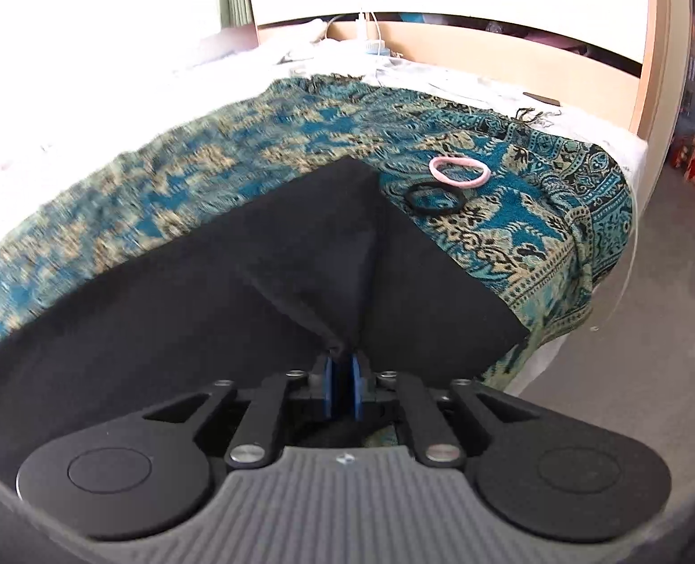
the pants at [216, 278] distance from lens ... 22.0 centimeters
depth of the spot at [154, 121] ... 59.7 centimeters
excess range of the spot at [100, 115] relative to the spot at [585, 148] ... 63.7 centimeters
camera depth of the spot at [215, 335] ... 17.3 centimeters
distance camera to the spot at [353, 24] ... 78.7 centimeters
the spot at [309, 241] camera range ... 23.3 centimeters
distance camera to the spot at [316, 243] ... 23.0 centimeters
